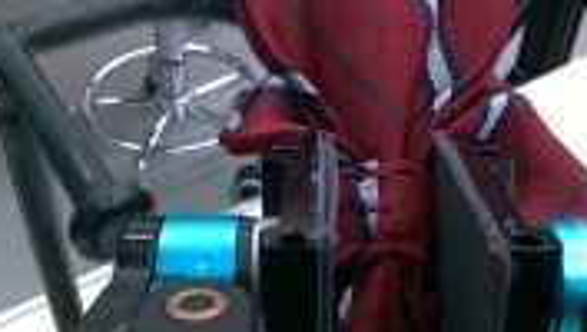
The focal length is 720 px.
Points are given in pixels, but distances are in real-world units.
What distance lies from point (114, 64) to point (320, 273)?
4.909 ft

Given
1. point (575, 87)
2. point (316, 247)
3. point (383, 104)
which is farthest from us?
point (575, 87)

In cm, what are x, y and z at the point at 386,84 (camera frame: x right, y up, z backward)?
(1.5, 1.3, -11.5)

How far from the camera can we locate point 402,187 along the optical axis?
10.5 cm

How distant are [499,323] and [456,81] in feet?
0.181

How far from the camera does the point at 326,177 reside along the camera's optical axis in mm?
94

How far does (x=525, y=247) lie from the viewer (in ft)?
0.244

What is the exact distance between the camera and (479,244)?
0.265 ft

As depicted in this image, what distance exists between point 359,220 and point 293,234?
0.086ft

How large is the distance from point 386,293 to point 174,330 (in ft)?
0.130

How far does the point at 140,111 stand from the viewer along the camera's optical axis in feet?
4.623

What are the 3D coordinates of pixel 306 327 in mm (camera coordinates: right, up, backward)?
(1, -17, -77)

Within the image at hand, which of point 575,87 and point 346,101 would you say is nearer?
point 346,101

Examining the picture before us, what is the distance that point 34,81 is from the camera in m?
0.120

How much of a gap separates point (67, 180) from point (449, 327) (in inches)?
2.03

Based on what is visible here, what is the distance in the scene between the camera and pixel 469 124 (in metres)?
0.121

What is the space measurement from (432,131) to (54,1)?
71.93 inches

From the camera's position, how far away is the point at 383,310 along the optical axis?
96 millimetres

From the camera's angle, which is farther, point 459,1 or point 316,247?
point 459,1

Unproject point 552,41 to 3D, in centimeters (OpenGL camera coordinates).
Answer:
(51.0, 24.5, -140.1)

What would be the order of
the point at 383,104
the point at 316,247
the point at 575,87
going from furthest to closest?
the point at 575,87 > the point at 383,104 > the point at 316,247

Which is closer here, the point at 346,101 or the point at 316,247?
the point at 316,247

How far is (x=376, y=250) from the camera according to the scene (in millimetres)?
100
